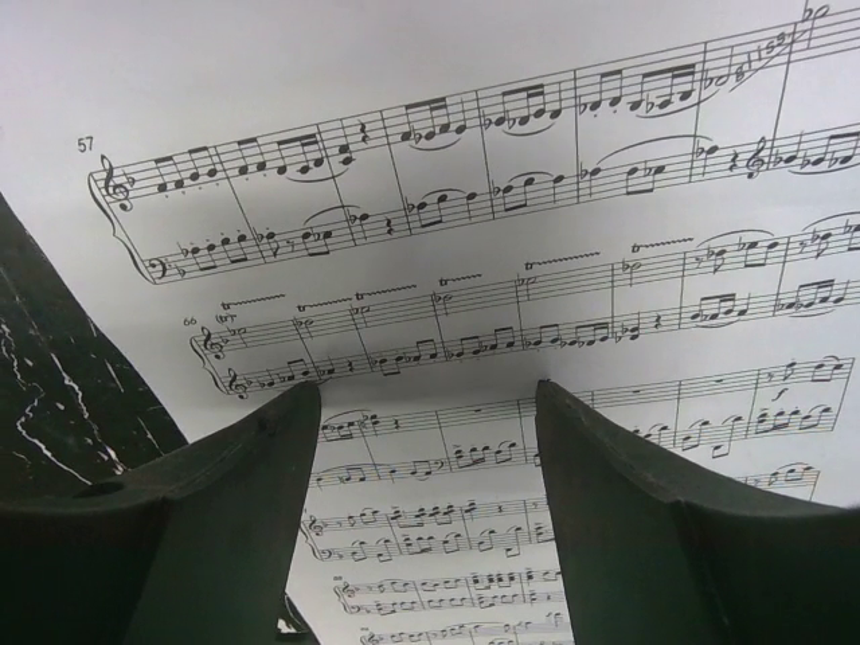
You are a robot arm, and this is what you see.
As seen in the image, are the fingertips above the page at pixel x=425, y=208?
no
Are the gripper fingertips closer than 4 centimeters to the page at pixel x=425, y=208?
no
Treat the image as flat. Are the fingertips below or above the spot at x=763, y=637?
above
